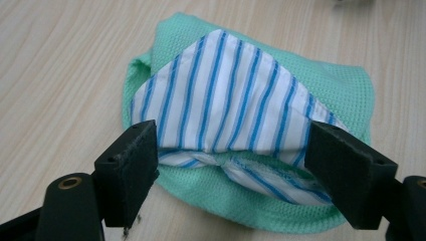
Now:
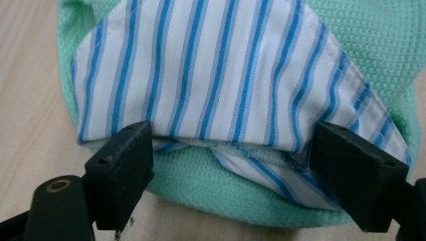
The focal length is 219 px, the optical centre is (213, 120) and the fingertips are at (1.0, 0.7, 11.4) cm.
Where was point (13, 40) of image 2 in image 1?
[89, 83]
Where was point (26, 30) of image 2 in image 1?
[99, 77]
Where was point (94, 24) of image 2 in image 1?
[149, 77]
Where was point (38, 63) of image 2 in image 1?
[104, 100]
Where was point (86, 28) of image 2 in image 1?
[143, 79]
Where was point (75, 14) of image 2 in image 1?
[137, 71]
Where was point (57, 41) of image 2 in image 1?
[124, 87]
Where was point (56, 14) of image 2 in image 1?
[126, 70]
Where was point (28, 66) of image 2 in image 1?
[97, 102]
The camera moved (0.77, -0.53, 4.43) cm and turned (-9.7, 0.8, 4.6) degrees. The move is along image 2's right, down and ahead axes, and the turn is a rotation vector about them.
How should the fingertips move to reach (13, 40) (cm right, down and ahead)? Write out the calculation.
Match in image 1: (89, 83)
Lens distortion: small
Without the rotation = (89, 83) rotated by (9.7, -0.8, -4.6) degrees = (76, 54)
Disparity in x = 76 − 13 = 63 px
Pixels from centre = 76 − 213 = -137 px
Depth = (focal length × move right − pixels from centre × move ahead) ÷ disparity = (219 × 0.77 − (-137) × 4.43) ÷ 63 = (168.63 − (-606.91)) ÷ 63 = 775.54 ÷ 63 = 12.3 cm
Right of the camera = (x − centre x) × depth ÷ focal length = (13 − 213) × 12.3 ÷ 219 = -11.2 cm
Down from the camera = (y − centre y) × depth ÷ focal length = (40 − 120) × 12.3 ÷ 219 = -4.5 cm
From the fingertips = (right, down, depth) − fingertips = (-11.2, -4.5, 12.3) − (1.0, 0.7, 11.4) = (-12.2, -5.2, 0.9) cm
Between the fingers? no
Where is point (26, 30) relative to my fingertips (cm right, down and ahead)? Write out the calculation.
Match in image 1: (99, 77)
Lens distortion: small
Without the rotation = (99, 77) rotated by (9.7, -0.8, -4.6) degrees = (85, 46)
Disparity in x = 85 − 26 = 59 px
Pixels from centre = 85 − 213 = -128 px
Depth = (focal length × move right − pixels from centre × move ahead) ÷ disparity = (219 × 0.77 − (-128) × 4.43) ÷ 59 = (168.63 − (-567.04)) ÷ 59 = 735.67 ÷ 59 = 12.5 cm
Right of the camera = (x − centre x) × depth ÷ focal length = (26 − 213) × 12.5 ÷ 219 = -10.7 cm
Down from the camera = (y − centre y) × depth ÷ focal length = (30 − 120) × 12.5 ÷ 219 = -5.1 cm
From the fingertips = (right, down, depth) − fingertips = (-10.7, -5.1, 12.5) − (1.0, 0.7, 11.4) = (-11.7, -5.8, 1.1) cm
Between the fingers? no
